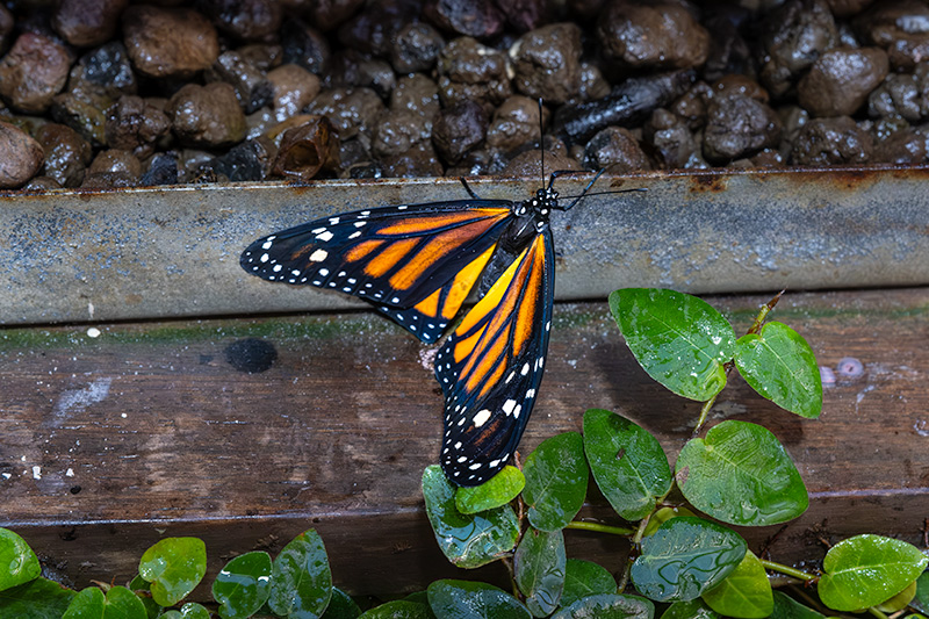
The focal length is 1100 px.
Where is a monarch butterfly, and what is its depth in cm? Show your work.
Location: (436, 292)
Edges: (338, 215), (537, 386)
Apparent size = sqrt((537 - 338)^2 + (386 - 215)^2) = 262 px
Physical size: about 4.7 cm
Depth = focal length * physical size / apparent size = 1100 * 4.7 / 262 = 19.7 cm
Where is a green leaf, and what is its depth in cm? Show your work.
Location: (741, 476)
Edges: (681, 453), (808, 502)
Apparent size = sqrt((808 - 681)^2 + (502 - 453)^2) = 136 px
Physical size: about 2.2 cm
Depth = focal length * physical size / apparent size = 1100 * 2.2 / 136 = 17.8 cm
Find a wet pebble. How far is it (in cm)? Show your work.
Location: (168, 41)
Edges: (122, 28), (218, 52)
Apparent size = sqrt((218 - 122)^2 + (52 - 28)^2) = 99 px
Physical size: about 2.0 cm
Depth = focal length * physical size / apparent size = 1100 * 2.0 / 99 = 22.2 cm
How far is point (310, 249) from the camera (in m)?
0.199
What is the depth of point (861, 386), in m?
0.206
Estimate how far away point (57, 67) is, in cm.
22.5
